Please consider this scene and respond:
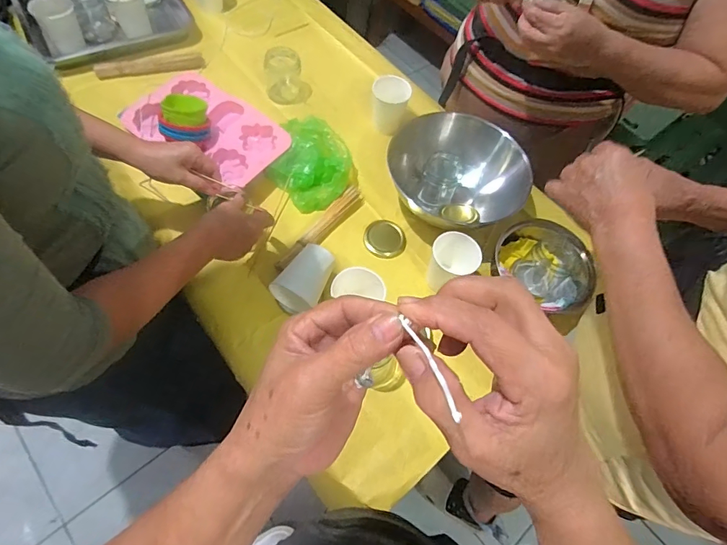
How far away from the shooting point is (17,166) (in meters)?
0.324

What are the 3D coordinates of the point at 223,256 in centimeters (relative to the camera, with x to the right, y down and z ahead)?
(-18.3, -2.1, 54.8)

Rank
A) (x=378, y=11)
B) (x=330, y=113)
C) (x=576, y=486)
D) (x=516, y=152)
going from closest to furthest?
(x=576, y=486), (x=516, y=152), (x=330, y=113), (x=378, y=11)

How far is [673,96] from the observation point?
0.597m

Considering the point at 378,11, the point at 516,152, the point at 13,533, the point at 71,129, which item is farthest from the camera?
the point at 378,11

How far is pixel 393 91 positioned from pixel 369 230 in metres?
0.263

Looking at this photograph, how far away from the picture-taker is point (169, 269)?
45.1 cm

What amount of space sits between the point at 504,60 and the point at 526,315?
0.612m

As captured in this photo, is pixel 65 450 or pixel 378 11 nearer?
pixel 65 450

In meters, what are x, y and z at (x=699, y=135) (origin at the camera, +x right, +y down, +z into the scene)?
(0.996, -0.405, 1.244)

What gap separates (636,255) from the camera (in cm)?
39.1

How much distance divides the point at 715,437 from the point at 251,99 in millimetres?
821

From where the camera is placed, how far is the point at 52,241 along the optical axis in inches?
15.96

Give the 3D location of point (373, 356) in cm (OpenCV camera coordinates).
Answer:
(0.5, 4.3, 21.7)

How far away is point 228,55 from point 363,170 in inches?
14.56

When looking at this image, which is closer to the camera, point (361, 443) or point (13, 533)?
point (361, 443)

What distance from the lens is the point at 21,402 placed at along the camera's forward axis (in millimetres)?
512

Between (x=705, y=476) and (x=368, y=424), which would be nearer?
(x=705, y=476)

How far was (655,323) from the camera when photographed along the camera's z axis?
0.361m

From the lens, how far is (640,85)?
602mm

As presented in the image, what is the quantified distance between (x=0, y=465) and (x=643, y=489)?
1.303m

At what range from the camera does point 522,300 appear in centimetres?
20.9

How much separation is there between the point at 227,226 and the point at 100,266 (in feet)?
0.490
